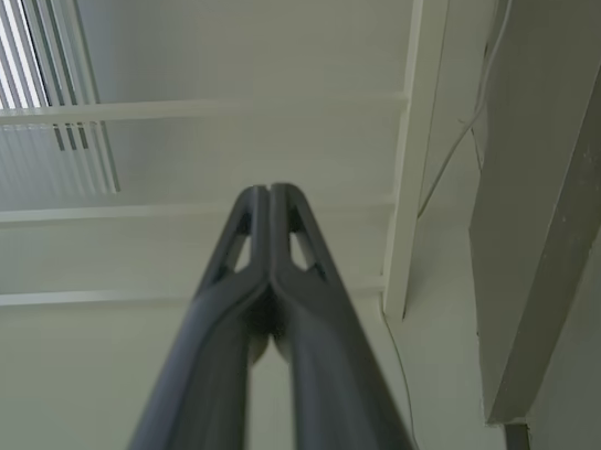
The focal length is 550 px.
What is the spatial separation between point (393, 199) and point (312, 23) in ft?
1.049

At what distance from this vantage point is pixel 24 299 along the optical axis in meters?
1.013

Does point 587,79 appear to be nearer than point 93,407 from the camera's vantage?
Yes

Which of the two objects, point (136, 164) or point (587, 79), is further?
point (136, 164)

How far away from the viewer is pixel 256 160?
1021 millimetres

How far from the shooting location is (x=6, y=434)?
98.8 cm

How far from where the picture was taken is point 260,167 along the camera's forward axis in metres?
1.028

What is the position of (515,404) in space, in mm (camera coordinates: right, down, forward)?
(387, 321, 1054)

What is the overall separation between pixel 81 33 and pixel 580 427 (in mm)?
968

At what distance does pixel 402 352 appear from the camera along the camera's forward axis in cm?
108.2

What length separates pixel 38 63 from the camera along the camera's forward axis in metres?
0.755

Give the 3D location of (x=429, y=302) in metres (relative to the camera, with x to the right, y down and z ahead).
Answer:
(0.248, 0.148, 1.098)

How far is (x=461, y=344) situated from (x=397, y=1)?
656mm

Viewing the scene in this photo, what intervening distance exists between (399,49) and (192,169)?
0.432m

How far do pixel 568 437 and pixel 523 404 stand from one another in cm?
11.1

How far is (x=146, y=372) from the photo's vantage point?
102.7cm

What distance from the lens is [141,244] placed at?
3.447 feet

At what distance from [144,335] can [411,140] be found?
0.612 metres

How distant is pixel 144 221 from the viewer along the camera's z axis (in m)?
1.040

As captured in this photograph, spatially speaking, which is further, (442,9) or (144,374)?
(144,374)

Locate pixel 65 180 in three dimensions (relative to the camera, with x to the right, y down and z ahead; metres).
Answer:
(-0.426, -0.079, 0.947)
